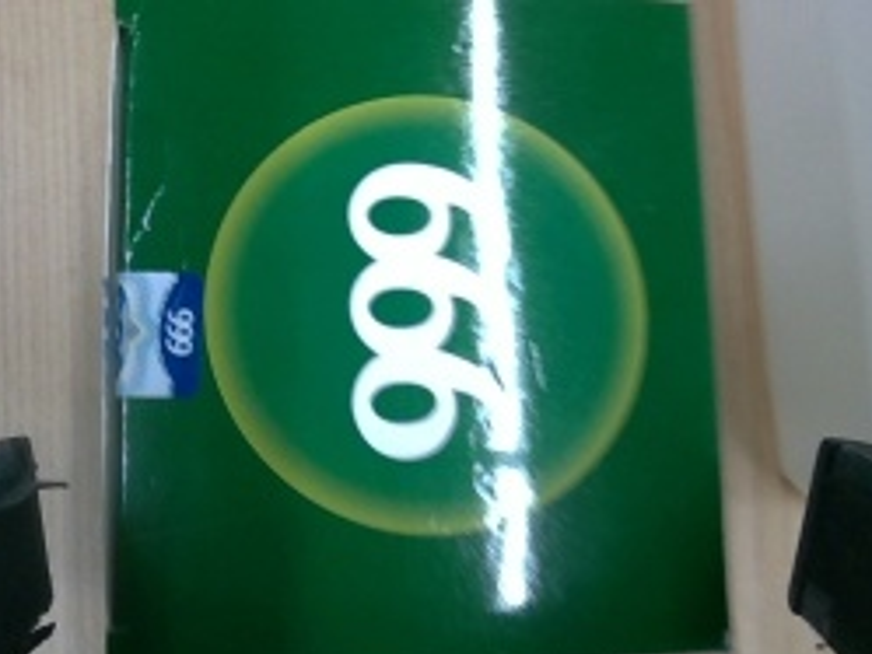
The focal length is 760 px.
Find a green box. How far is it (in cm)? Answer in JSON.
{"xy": [411, 340], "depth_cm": 9.3}
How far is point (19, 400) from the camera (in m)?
0.16
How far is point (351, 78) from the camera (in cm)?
9.5
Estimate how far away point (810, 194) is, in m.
0.18
